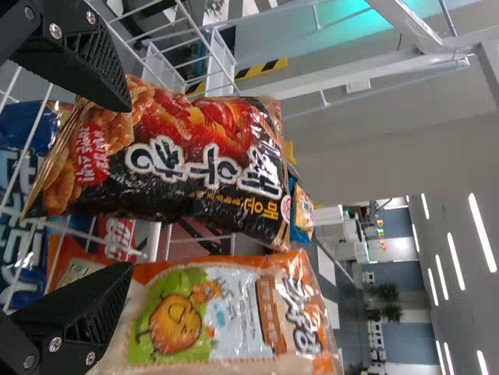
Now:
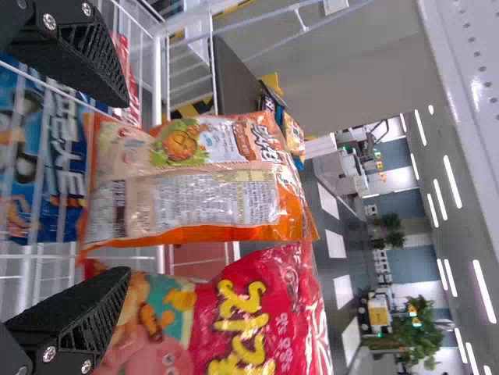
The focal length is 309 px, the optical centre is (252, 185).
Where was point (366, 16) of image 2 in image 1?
[388, 98]
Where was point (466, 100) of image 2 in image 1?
out of view
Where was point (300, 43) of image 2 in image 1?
[319, 117]
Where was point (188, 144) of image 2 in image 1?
[189, 324]
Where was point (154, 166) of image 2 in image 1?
[130, 364]
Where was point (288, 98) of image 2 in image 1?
[301, 167]
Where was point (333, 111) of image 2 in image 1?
[344, 184]
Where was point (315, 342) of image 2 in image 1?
out of view
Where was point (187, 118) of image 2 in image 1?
[193, 266]
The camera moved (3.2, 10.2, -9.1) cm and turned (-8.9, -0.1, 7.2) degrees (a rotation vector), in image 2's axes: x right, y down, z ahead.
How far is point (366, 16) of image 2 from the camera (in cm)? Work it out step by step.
In image 1: (388, 98)
Lens distortion: small
With the camera's turn undone = (388, 98) rotated by (8.9, 0.1, -7.2) degrees = (381, 25)
Shift in x = 381 − 366 = 15 px
Pixels from centre = 381 − 252 = 129 px
Depth = (focal length × move right − pixels from centre × move ahead) ÷ shift = (309 × 3.2 − 129 × (-9.1)) ÷ 15 = (988.8 − (-1173.9)) ÷ 15 = 2162.7 ÷ 15 = 144.2 cm
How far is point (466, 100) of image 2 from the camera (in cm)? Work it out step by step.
In image 1: out of view, so can't triangulate
Estimated depth ≈ 25.6 cm
